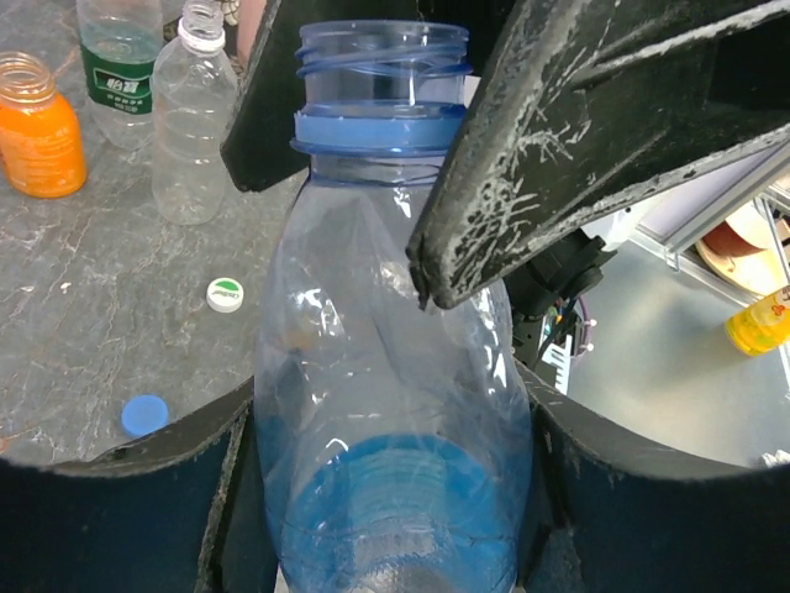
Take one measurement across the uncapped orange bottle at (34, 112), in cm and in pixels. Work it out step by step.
Actual size ≈ 12.0 cm
Opposite edges: (26, 53), (48, 198)
Size in pixels = √((48 - 26)² + (198 - 53)²) = 147 px
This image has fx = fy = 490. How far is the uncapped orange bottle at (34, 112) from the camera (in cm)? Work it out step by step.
Distance from the camera = focal length × actual size / size in pixels = 490 × 12.0 / 147 = 40.0 cm
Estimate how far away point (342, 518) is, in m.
0.083
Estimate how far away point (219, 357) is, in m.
0.423
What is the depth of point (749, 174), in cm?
68.8
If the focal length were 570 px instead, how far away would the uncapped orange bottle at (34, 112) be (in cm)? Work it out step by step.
Distance from the camera = focal length × actual size / size in pixels = 570 × 12.0 / 147 = 46.5 cm
